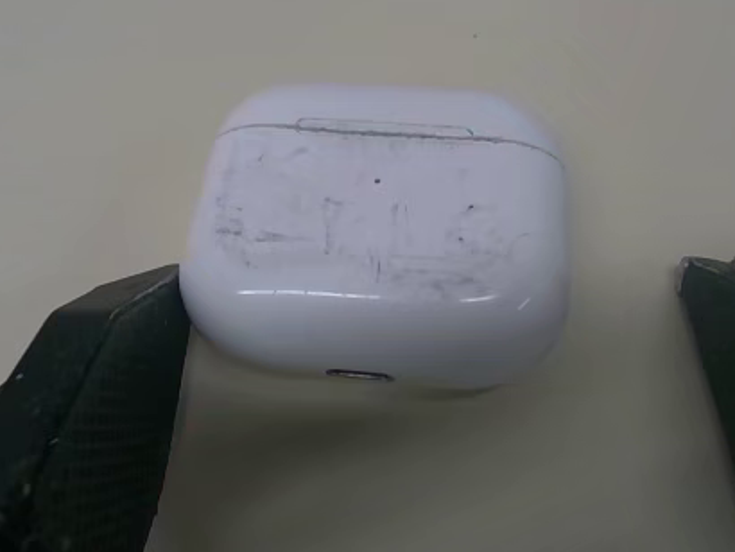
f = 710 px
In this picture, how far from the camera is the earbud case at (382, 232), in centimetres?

roughly 8.7 centimetres

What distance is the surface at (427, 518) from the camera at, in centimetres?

roughly 9.4 centimetres

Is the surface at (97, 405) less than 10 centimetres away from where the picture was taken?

yes

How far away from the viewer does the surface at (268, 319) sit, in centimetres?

roughly 8.6 centimetres

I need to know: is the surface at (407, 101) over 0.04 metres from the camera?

yes

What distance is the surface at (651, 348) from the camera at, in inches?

roughly 4.1 inches

